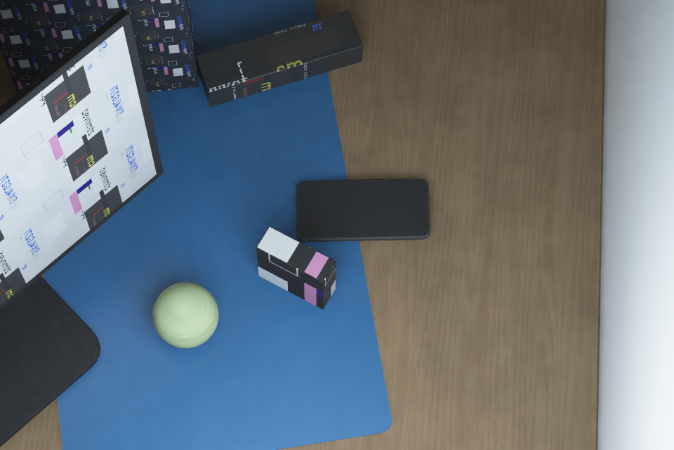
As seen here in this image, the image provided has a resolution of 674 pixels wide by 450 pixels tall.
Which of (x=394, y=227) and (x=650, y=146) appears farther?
(x=394, y=227)

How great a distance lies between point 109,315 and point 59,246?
0.399ft

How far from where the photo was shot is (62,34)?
1.659 m

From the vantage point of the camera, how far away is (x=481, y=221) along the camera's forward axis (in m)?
1.745

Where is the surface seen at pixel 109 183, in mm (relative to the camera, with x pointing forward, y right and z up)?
(1589, -220, 40)

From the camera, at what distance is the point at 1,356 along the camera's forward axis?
167.2cm

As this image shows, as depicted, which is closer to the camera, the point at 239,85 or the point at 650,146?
the point at 650,146

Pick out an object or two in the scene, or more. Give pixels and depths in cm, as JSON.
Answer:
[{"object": "phone", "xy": [362, 210], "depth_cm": 173.8}]

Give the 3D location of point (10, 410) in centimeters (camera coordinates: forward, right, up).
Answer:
(165.0, -32.7, -18.6)

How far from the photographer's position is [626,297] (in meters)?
1.554

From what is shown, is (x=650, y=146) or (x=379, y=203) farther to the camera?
(x=379, y=203)

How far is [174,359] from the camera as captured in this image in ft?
5.520

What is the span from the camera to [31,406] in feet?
5.421

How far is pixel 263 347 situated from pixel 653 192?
0.456m

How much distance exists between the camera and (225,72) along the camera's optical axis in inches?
69.53

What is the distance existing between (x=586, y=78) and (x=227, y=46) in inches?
15.58

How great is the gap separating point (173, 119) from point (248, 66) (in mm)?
101

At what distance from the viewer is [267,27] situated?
1.829 metres
